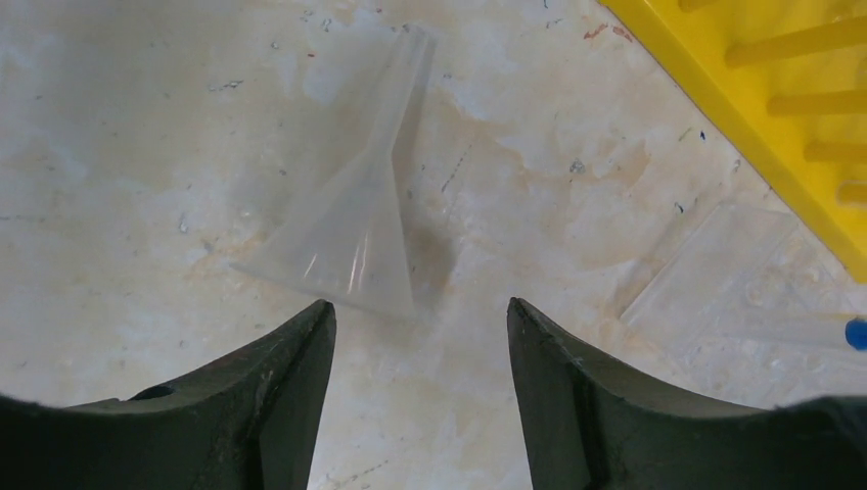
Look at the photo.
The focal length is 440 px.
Along the tool's pointing axis, how far past the tip is the yellow holed rack at (766, 56)?
About 83 millimeters.
Check: the yellow holed rack at (766, 56) lies to the left of the end effector? (yes/no)
No.
